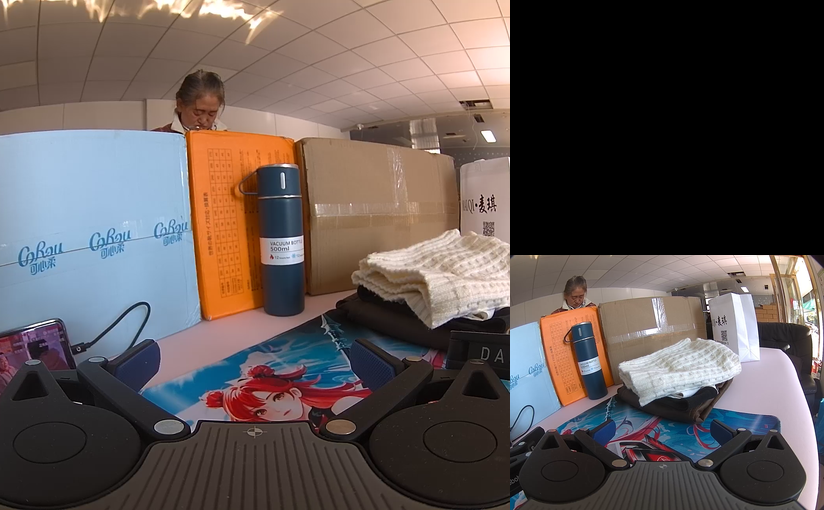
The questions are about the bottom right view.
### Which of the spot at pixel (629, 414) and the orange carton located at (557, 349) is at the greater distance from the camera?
That's the orange carton located at (557, 349).

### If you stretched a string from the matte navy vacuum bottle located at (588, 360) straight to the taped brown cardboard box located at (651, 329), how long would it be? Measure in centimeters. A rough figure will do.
Close to 24 cm.

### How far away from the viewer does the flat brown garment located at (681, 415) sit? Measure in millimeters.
It's about 227 mm away.

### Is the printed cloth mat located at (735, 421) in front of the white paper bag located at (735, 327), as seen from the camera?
yes

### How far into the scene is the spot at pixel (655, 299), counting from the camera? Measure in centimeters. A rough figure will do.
That's 46 cm.

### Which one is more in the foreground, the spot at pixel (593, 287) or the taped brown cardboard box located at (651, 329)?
The nearer one is the taped brown cardboard box located at (651, 329).

